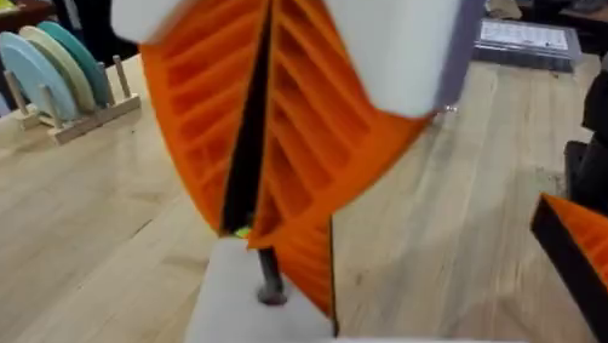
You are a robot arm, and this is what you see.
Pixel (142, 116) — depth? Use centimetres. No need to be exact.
about 61 centimetres
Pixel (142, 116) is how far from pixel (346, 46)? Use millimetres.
about 574 millimetres
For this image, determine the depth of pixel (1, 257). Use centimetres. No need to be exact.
about 40 centimetres
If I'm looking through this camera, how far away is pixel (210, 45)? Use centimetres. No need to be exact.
about 13 centimetres
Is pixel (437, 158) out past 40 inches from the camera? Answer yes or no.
no
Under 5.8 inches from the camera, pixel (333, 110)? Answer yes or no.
yes
